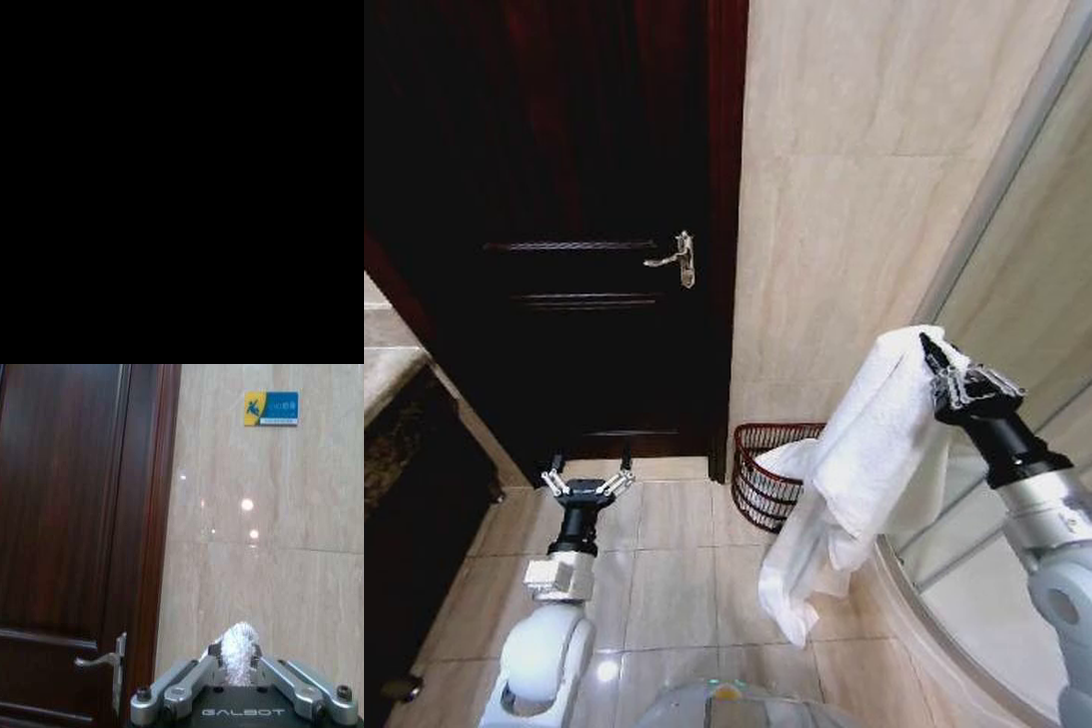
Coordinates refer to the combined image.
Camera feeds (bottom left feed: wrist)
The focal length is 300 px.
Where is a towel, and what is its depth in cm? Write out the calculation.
Pixel: (239, 653)
Edges: (221, 653), (256, 653)
Apparent size = 256 - 221 = 35 px
Physical size ≈ 2.3 cm
Depth = focal length * physical size / apparent size = 300 * 2.3 / 35 = 19.7 cm
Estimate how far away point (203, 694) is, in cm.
15.0
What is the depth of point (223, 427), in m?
0.69
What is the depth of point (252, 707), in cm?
13.7
